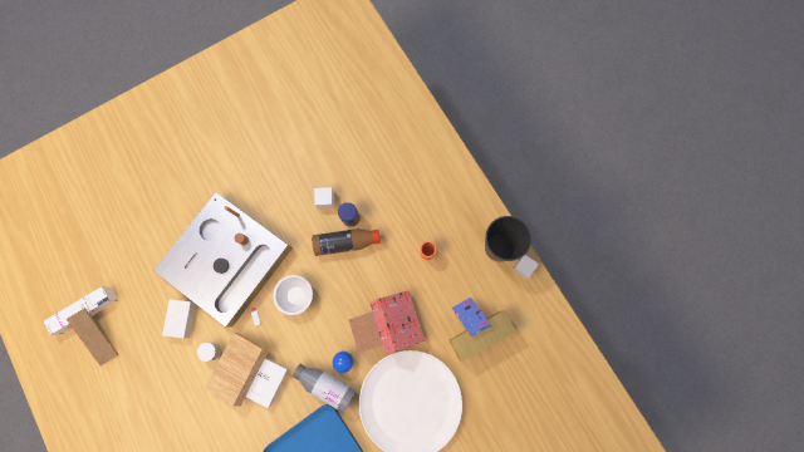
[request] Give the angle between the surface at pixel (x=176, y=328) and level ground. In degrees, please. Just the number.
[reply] 0
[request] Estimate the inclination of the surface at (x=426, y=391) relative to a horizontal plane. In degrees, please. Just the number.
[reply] 0
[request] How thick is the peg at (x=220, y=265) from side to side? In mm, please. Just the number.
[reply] 31
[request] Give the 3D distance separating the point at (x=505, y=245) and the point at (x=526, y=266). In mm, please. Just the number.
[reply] 68
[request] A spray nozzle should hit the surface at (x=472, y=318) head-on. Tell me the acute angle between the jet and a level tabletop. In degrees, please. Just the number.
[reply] 43
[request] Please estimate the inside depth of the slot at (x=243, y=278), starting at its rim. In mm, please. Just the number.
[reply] 21
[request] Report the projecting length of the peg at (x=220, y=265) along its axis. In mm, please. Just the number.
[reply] 9
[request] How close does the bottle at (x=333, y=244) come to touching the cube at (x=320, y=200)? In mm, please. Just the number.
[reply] 58
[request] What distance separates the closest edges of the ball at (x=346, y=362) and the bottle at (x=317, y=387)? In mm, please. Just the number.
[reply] 13
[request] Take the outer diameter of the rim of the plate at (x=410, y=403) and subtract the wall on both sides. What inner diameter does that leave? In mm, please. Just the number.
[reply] 199
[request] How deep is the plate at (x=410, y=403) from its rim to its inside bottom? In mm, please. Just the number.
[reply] 13
